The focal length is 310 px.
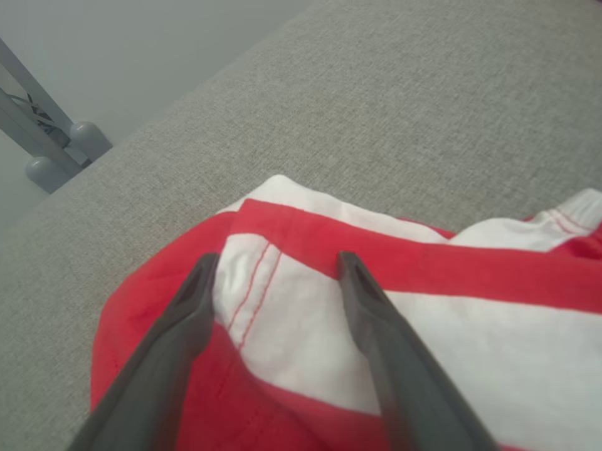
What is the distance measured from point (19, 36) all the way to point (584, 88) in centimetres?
51.1

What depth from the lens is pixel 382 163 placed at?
164 mm

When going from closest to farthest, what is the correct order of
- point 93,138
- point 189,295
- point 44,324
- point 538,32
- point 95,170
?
point 189,295 → point 44,324 → point 95,170 → point 538,32 → point 93,138

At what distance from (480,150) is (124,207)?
0.195m

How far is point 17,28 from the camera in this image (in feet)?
0.993

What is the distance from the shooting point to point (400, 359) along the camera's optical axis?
0.065 m

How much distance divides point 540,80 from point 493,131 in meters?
0.063

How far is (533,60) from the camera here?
20.4 cm

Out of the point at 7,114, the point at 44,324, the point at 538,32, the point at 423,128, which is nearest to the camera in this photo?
the point at 44,324

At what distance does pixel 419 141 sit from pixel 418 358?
133mm

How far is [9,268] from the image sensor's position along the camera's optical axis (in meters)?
0.162

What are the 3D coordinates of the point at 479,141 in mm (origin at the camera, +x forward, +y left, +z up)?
(166, -93, 44)

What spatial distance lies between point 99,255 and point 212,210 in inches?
2.48

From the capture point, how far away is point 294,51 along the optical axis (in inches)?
9.60

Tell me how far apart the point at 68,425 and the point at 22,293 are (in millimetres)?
78

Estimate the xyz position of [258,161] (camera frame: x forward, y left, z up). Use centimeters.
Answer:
(17.6, 2.4, 3.6)

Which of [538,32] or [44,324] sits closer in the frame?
[44,324]

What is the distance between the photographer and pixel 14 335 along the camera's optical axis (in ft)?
0.451

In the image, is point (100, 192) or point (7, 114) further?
point (7, 114)

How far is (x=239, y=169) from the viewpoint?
0.574 ft

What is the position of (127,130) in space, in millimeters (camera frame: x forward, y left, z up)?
(470, 272, 149)

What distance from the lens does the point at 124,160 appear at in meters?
0.200

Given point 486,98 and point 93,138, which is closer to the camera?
point 486,98
